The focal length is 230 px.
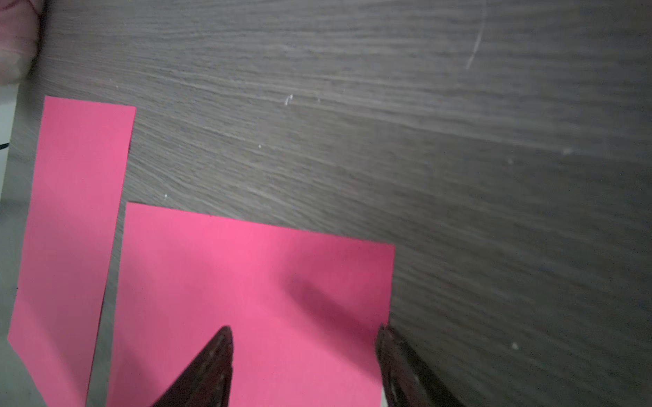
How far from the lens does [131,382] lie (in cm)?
16.4

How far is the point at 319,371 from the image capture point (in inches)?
4.22

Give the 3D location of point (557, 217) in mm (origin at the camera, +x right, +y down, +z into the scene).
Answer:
(73, 4, 79)

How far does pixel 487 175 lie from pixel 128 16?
28.1 cm

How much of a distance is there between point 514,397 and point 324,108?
0.124 meters

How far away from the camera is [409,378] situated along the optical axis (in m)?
0.073

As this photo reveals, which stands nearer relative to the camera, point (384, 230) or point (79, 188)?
point (384, 230)

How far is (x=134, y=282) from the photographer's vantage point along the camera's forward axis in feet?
0.549

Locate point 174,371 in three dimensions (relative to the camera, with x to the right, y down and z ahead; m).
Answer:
(-0.100, 0.103, 0.146)

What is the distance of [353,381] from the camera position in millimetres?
101

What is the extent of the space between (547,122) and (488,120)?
0.016 m

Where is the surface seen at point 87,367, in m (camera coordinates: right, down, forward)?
(-0.210, 0.134, 0.190)

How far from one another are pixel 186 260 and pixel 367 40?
0.505 ft

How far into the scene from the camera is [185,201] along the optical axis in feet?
0.484

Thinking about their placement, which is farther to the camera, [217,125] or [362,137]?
[217,125]

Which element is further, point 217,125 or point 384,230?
point 217,125

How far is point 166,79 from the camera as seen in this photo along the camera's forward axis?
16.1 cm

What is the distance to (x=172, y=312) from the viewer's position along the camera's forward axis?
149 millimetres

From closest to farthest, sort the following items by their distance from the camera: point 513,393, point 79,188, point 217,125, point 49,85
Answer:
point 513,393 < point 217,125 < point 79,188 < point 49,85

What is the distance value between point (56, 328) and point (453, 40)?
0.387 m

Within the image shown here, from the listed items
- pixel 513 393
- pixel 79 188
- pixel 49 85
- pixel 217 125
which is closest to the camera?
pixel 513 393

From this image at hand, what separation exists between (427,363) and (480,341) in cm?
2.0

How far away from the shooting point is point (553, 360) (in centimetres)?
7.8
